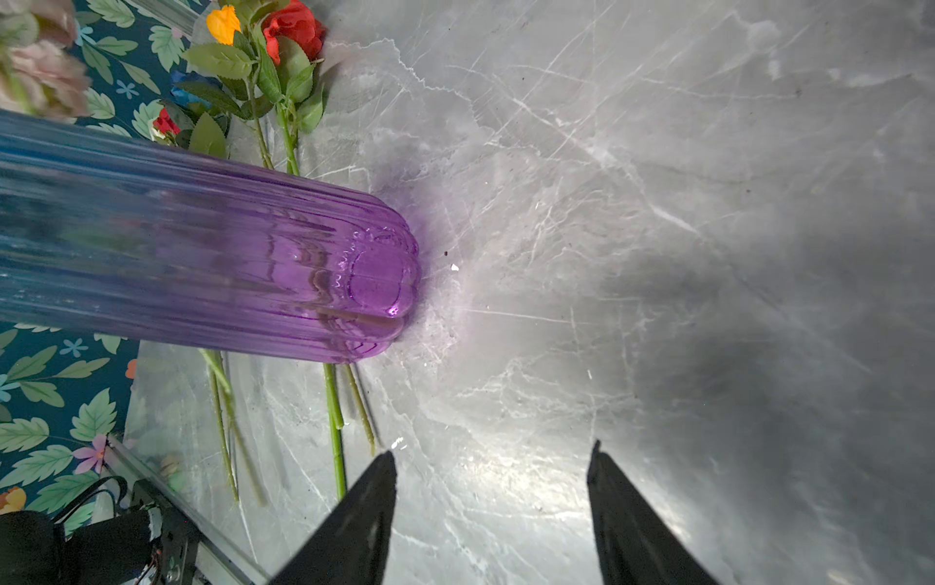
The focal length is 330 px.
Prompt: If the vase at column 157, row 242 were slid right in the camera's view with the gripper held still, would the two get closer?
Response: yes

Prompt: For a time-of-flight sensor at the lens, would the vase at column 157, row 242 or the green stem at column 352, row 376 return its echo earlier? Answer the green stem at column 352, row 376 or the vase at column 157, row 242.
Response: the vase

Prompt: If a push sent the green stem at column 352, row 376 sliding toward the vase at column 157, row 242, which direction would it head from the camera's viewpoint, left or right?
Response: left

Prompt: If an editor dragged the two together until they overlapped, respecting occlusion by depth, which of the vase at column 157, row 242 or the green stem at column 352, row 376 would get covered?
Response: the green stem

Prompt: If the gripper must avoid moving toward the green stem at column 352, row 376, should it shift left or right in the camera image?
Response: right

